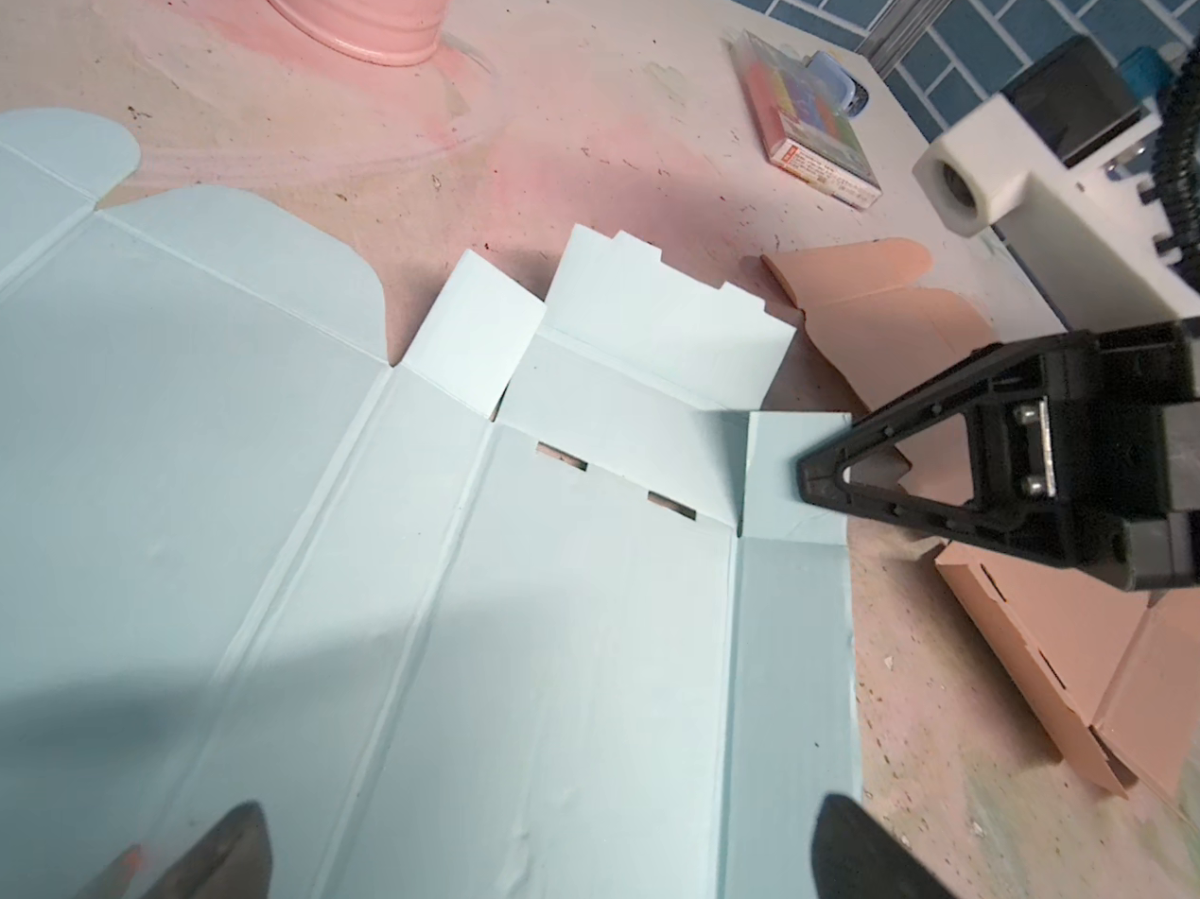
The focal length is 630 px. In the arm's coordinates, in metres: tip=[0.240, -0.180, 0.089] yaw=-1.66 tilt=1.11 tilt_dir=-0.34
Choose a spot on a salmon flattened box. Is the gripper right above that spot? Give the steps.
Salmon flattened box: at (1077, 656)
Where the gripper would land: (378, 865)
Offset right in the image ~ 0.363 m
Offset up in the image ~ 0.095 m
Image right, in the arm's axes = (cos(yaw), sin(yaw)) = (cos(-1.66), sin(-1.66)) = (-0.089, -0.996)
Image up, in the arm's axes = (-sin(yaw), cos(yaw)) = (0.996, -0.089)
Move = offset right * image right + offset up * image up = 0.363 * (-0.089, -0.996) + 0.095 * (0.996, -0.089) = (0.062, -0.370) m
Goal = tip + move = (0.240, -0.180) + (0.062, -0.370) = (0.302, -0.550) m
Length of the move = sqrt(0.062**2 + (-0.370)**2) = 0.375 m
Lined up (within 0.02 m)? 0.375 >= 0.02, so no
